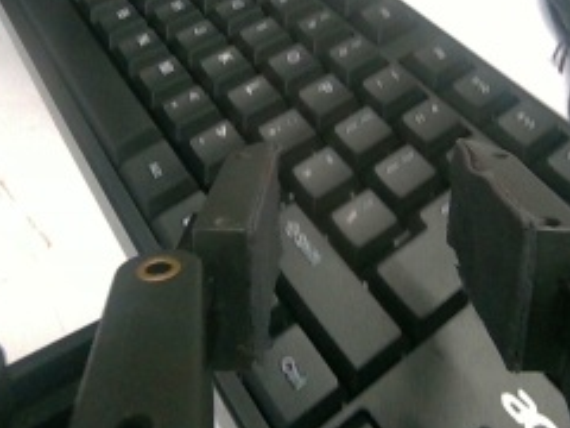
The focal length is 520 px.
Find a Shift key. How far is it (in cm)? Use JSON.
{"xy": [352, 331], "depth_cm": 12.2}
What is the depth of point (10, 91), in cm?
20.3
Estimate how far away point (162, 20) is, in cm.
19.4
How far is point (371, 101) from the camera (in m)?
0.17
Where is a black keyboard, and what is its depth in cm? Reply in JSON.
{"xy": [214, 39], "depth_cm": 18.6}
